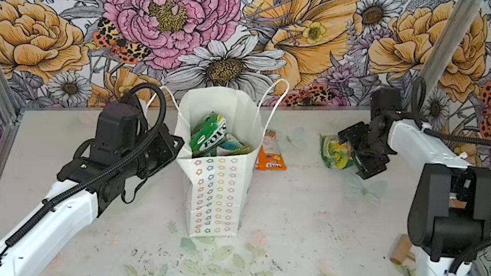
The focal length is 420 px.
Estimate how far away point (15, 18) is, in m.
1.039
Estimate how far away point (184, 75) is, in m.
1.183
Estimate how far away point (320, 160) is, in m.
1.117
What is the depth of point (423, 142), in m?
0.700
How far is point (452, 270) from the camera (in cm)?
60.9
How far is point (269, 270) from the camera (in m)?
0.925
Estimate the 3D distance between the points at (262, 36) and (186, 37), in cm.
19.8
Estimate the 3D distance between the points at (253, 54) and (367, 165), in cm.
41.2
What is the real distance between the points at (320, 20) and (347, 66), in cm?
18.0
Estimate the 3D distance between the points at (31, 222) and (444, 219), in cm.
56.8
